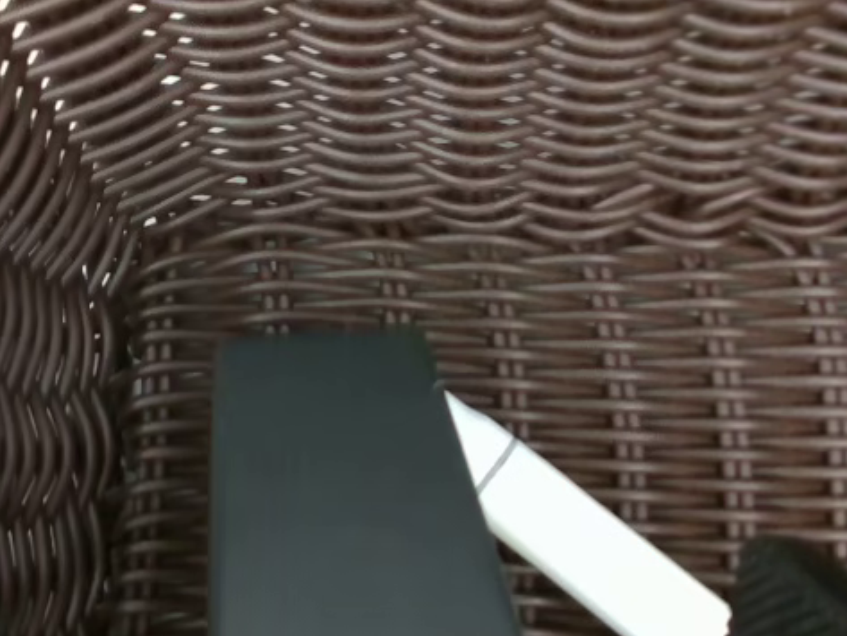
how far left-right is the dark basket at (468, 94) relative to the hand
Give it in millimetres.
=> right 21 millimetres
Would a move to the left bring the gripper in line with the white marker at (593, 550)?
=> nope
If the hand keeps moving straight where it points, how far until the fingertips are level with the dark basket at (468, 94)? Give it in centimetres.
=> about 8.5 centimetres
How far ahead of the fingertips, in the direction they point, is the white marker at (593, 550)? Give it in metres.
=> about 0.055 metres
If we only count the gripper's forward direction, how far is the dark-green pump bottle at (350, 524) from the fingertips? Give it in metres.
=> about 0.008 metres
